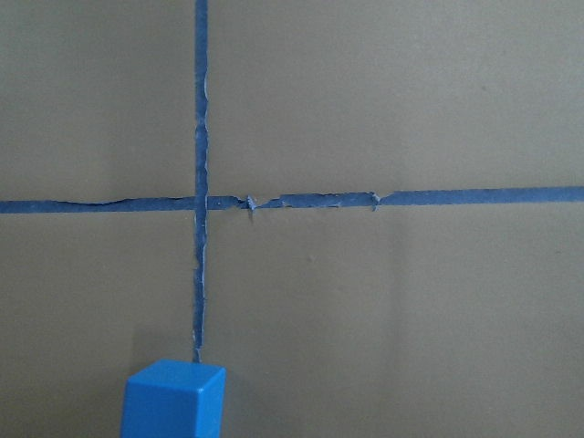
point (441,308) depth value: 28.4 centimetres.
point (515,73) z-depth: 29.1 centimetres.
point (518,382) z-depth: 27.5 centimetres.
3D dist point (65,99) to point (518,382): 38.7 centimetres.
